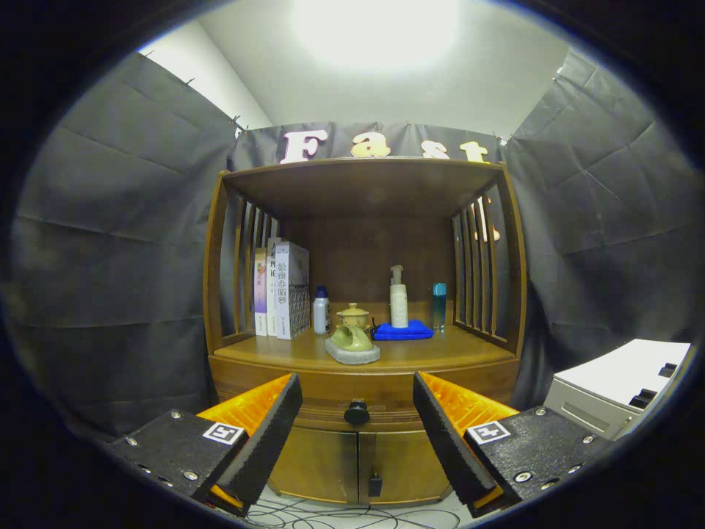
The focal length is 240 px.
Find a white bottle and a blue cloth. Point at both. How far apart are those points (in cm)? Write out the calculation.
White bottle: pixel (397, 289), depth ≈ 60.8 cm
Blue cloth: pixel (417, 331), depth ≈ 51.8 cm
Difference across the image ≈ 11.0 cm
Depth difference = 60.8 − 51.8 = 9.0 cm
Distance = √(difference across the image² + depth difference²) = √(11.0² + 9.0²) = 14.2 cm
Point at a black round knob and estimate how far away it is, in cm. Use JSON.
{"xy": [355, 416], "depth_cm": 29.4}
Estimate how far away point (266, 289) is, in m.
0.538
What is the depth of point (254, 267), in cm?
53.9
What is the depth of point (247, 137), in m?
1.142
